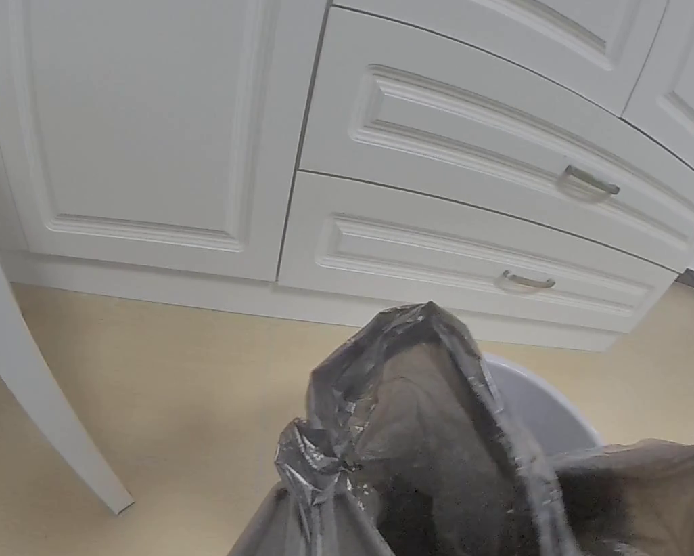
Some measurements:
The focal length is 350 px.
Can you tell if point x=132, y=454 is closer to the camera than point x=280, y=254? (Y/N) Y.
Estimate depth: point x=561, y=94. 0.368 m.
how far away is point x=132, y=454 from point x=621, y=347 1.090 m.
